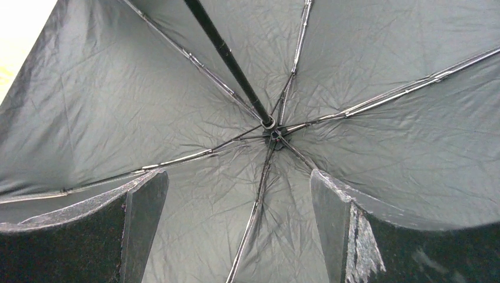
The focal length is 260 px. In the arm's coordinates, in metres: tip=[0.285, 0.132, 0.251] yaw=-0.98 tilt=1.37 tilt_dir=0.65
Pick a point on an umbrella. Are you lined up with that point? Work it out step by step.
Umbrella: pixel (308, 108)
Spot straight below the gripper: (294, 234)
Error right in the picture ≈ 0.042 m
Error up in the picture ≈ 0.187 m
Picture right, in the arm's axes = (cos(yaw), sin(yaw)) = (cos(-0.98), sin(-0.98)) = (0.557, -0.830)
Picture up, in the arm's axes = (-sin(yaw), cos(yaw)) = (0.830, 0.557)
Move = error right × picture right + error up × picture up = 0.042 × (0.557, -0.830) + 0.187 × (0.830, 0.557) = (0.179, 0.069) m
New position = tip + move = (0.285, 0.132) + (0.179, 0.069) = (0.464, 0.201) m
Length of the move = √(0.179² + 0.069²) = 0.192 m
Lined up (within 0.02 m)? 0.192 ≥ 0.02, so no
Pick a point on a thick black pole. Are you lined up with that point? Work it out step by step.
Thick black pole: pixel (216, 39)
Spot straight below the gripper: (294, 234)
Error right in the picture ≈ -0.014 m
Error up in the picture ≈ 0.106 m
Picture right, in the arm's axes = (cos(yaw), sin(yaw)) = (cos(-0.98), sin(-0.98)) = (0.557, -0.830)
Picture up, in the arm's axes = (-sin(yaw), cos(yaw)) = (0.830, 0.557)
Move = error right × picture right + error up × picture up = -0.014 × (0.557, -0.830) + 0.106 × (0.830, 0.557) = (0.080, 0.071) m
New position = tip + move = (0.285, 0.132) + (0.080, 0.071) = (0.365, 0.203) m
Length of the move = √(0.080² + 0.071²) = 0.107 m
Lined up (within 0.02 m)? 0.107 ≥ 0.02, so no
